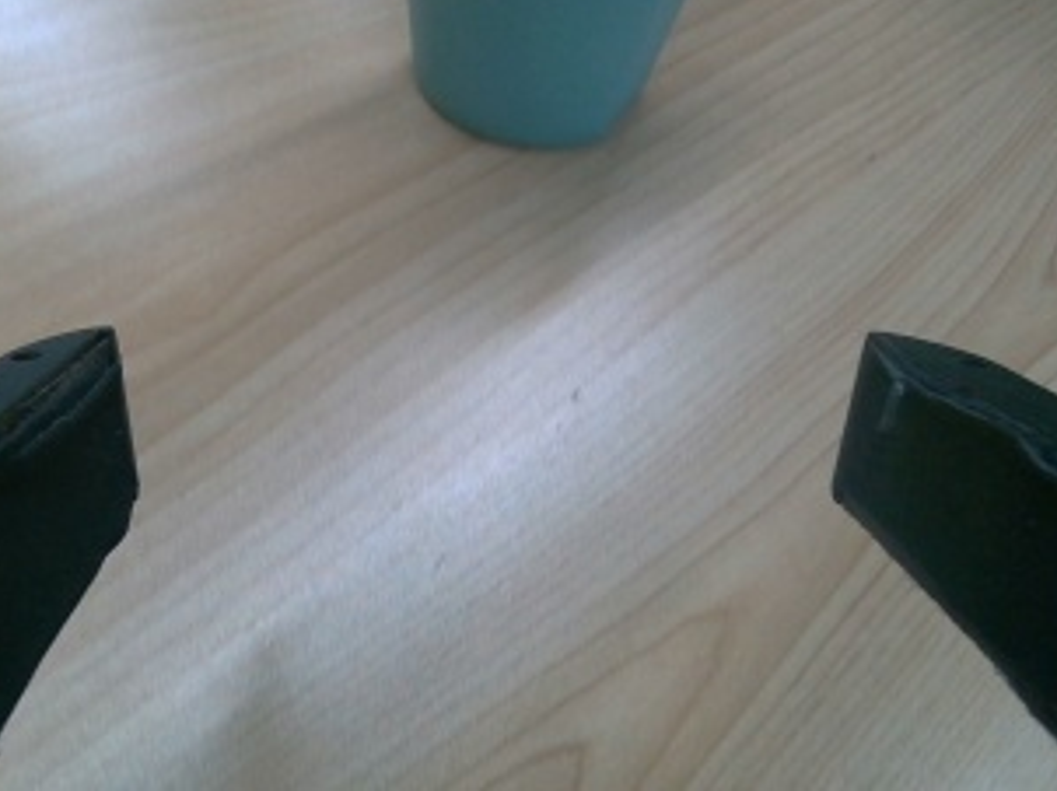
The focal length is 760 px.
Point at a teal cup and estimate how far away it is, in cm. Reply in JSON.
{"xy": [544, 26], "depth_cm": 18.8}
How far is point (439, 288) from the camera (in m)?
0.191
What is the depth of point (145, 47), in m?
0.235
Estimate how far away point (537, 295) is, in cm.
19.1
